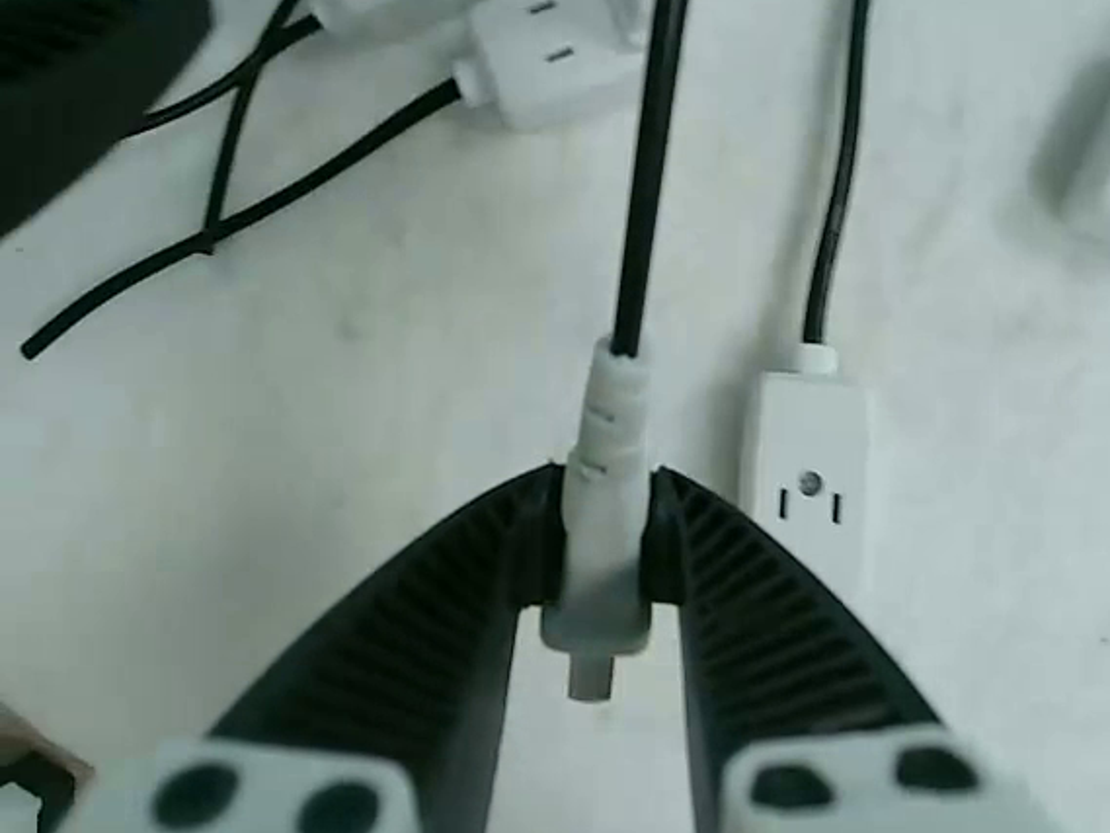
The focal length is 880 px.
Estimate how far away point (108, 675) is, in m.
0.227
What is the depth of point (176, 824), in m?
0.069
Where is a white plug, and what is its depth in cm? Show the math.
Location: (804, 457)
Edge pixels: (742, 471), (865, 474)
Span in pixels = sqrt((865 - 742)^2 + (474 - 471)^2) = 123 px
Physical span ≈ 2.9 cm
Distance from the camera = focal length * physical span / span in pixels = 880 * 2.9 / 123 = 20.7 cm
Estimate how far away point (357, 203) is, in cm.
23.0
